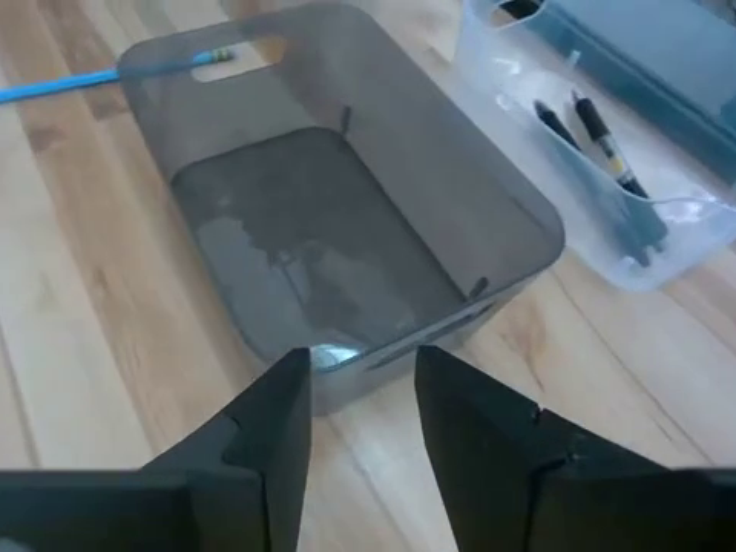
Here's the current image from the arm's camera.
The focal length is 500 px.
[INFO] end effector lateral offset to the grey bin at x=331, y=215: Left: 2 mm.
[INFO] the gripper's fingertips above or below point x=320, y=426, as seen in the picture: Above.
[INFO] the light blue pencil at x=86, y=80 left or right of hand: Left.
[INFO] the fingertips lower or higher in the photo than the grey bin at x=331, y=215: Lower.
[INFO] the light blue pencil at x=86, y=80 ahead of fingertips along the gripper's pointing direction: 278 mm.
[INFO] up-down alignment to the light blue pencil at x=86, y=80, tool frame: Up: 64 mm.
